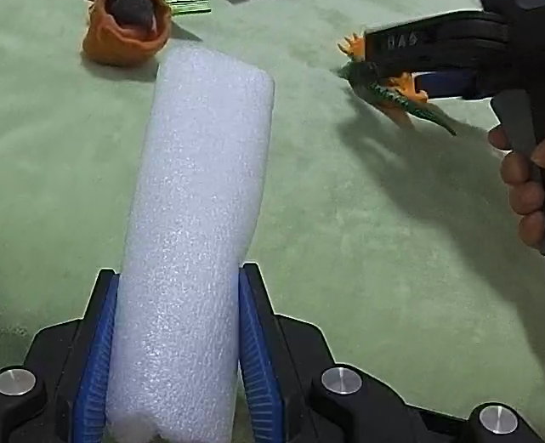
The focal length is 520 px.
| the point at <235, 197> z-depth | 13cm |
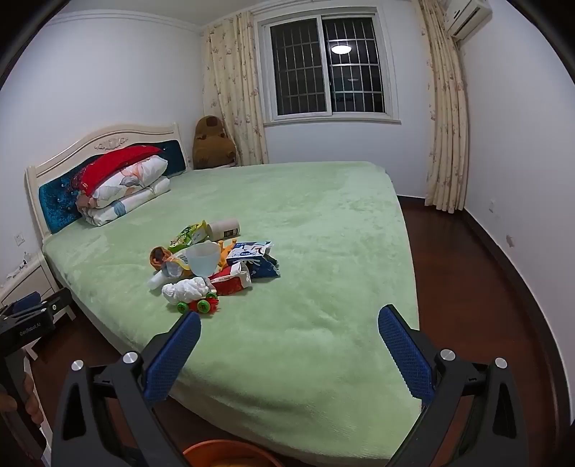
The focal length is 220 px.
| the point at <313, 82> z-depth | 208cm |
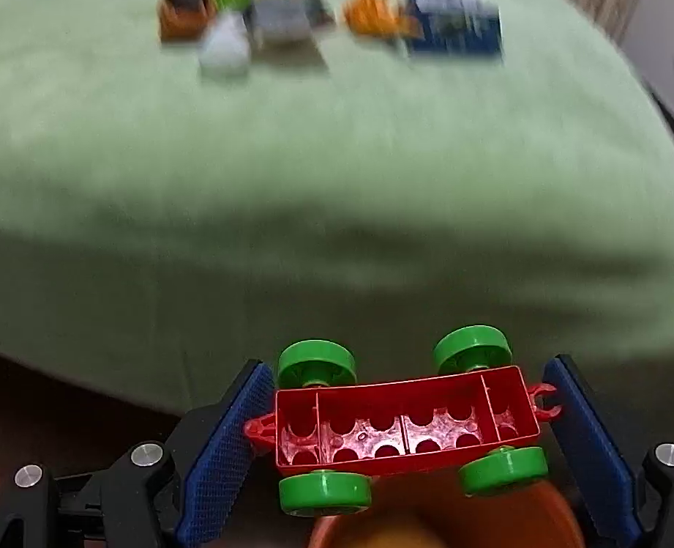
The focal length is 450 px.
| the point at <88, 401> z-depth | 66cm |
